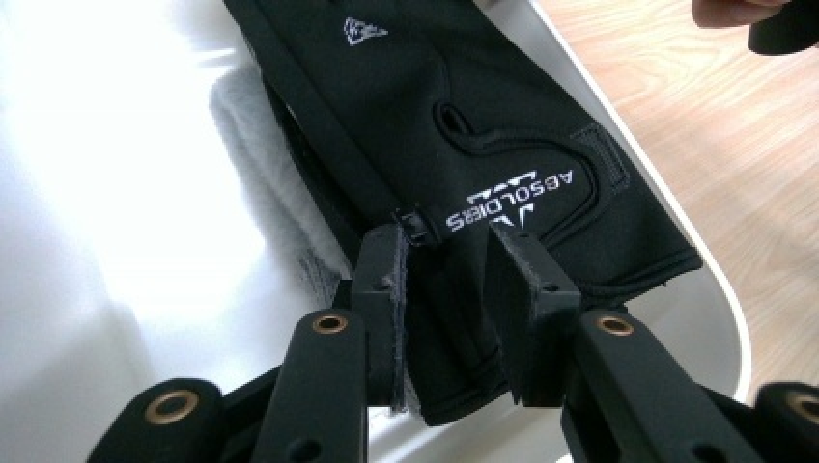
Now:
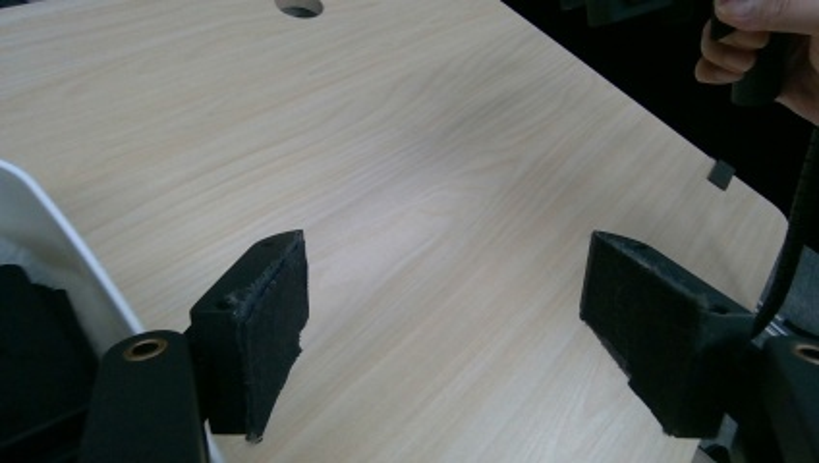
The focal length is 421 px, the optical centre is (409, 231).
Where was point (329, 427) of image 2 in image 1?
hidden
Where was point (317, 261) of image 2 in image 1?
hidden
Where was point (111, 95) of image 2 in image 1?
out of view
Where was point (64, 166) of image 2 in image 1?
out of view
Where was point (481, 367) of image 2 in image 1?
[685, 203]
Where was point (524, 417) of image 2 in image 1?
[718, 251]
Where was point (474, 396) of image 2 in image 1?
hidden
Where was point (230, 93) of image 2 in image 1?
out of view
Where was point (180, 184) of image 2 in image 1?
out of view
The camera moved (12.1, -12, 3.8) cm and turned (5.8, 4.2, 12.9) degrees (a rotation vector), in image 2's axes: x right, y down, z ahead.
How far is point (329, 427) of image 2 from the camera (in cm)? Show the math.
In image 1: hidden, so can't triangulate
Estimated depth ≈ 23.6 cm
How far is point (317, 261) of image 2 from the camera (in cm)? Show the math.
In image 1: hidden, so can't triangulate
Estimated depth ≈ 28.8 cm
